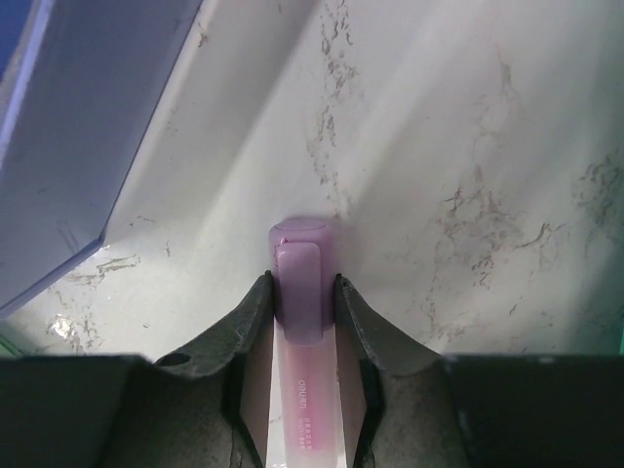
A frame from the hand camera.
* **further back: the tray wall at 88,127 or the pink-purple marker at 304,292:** the pink-purple marker
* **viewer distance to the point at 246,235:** 14.7 cm
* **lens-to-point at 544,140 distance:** 13.3 cm
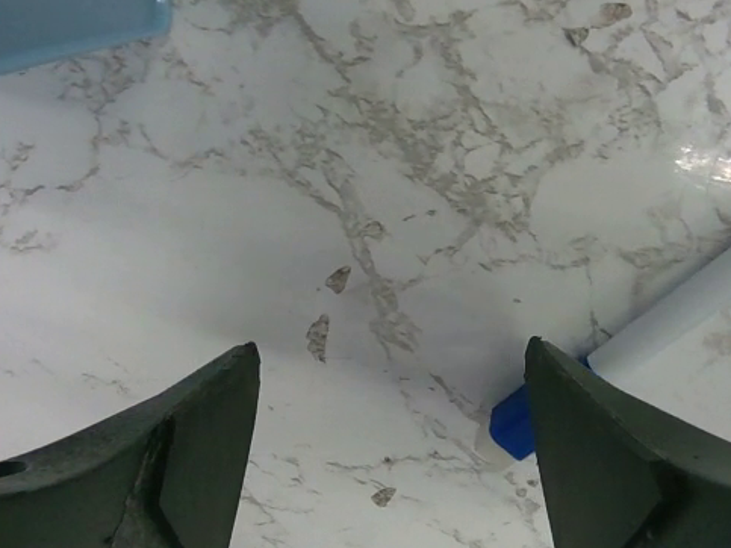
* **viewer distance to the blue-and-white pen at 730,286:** 13.2 cm
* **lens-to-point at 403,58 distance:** 13.3 cm
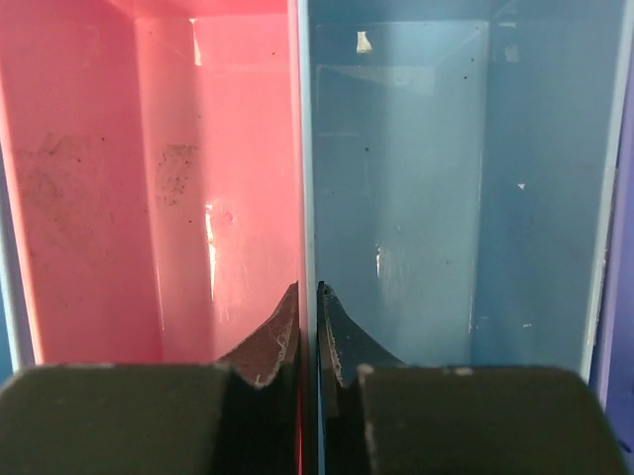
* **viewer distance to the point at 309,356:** 10.8 cm
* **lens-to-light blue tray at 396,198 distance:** 17.8 cm
